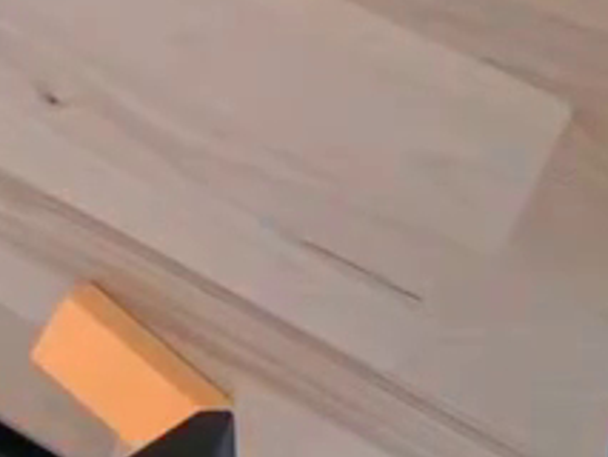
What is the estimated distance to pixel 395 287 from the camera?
269 mm

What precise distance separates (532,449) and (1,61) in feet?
0.66

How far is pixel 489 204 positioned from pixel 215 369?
0.11 meters

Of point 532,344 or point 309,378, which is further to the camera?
point 309,378

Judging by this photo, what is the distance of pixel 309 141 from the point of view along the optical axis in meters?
0.27

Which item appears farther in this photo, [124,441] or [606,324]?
[124,441]

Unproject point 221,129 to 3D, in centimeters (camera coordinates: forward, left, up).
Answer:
(27.7, 2.4, 2.8)

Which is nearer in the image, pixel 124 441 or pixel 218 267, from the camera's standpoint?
pixel 218 267

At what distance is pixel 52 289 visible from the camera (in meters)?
0.32

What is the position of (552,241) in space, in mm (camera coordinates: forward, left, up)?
(248, -67, -4)

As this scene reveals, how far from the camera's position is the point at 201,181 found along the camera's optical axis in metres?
0.28

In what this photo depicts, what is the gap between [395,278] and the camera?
26.8 cm

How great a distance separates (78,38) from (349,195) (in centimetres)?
9.5

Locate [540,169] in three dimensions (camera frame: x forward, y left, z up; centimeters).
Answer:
(24.5, -6.3, 1.5)

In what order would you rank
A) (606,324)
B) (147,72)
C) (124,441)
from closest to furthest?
(606,324) < (147,72) < (124,441)

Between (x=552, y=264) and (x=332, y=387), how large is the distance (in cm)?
7.9

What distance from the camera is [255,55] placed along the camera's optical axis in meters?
0.27

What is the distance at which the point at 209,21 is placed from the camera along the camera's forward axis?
26.9cm

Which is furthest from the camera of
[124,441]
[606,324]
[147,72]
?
[124,441]

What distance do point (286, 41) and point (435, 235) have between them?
0.222 feet

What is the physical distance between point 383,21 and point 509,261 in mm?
73

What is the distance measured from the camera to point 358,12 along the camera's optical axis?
252 millimetres

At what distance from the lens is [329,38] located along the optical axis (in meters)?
0.26
